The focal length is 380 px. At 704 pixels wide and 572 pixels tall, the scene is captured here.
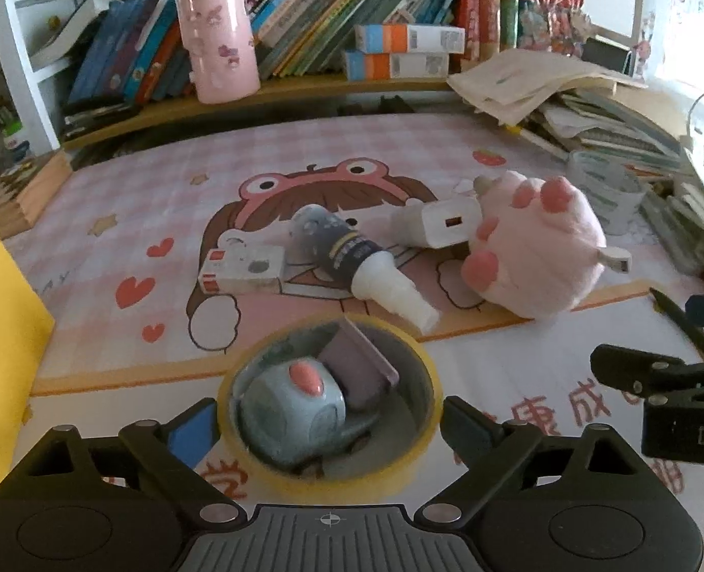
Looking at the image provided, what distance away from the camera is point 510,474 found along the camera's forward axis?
0.07 metres

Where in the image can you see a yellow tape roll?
(412,463)

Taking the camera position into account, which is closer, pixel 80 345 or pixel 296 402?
pixel 296 402

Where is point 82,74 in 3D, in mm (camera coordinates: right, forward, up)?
(-399, 400, 331)

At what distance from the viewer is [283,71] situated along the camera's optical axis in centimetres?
47.7

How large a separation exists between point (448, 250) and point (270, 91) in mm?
340

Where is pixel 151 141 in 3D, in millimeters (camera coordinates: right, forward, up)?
(-284, 465, 213)

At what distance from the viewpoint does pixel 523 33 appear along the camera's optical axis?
0.43m

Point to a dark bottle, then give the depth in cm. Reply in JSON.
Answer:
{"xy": [356, 259], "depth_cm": 21.3}

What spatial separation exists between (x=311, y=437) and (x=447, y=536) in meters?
0.09

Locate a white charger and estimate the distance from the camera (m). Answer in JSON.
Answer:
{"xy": [442, 221], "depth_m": 0.220}

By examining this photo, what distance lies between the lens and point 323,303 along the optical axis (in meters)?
0.23

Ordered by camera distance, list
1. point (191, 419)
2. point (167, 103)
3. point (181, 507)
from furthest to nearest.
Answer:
point (167, 103) → point (191, 419) → point (181, 507)

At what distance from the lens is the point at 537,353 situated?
0.20 meters

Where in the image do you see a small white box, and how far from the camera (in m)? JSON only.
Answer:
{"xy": [244, 269], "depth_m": 0.231}

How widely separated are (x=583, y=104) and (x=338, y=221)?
32.9 cm

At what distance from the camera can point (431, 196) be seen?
312 millimetres

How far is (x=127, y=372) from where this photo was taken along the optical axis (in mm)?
194

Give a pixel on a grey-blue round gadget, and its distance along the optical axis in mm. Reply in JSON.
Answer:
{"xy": [292, 412], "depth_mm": 130}

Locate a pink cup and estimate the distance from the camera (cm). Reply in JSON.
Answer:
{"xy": [221, 40], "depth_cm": 36.5}

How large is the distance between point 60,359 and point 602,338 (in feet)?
1.18

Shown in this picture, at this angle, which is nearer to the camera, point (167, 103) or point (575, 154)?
point (575, 154)

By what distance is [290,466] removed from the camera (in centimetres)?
13.1
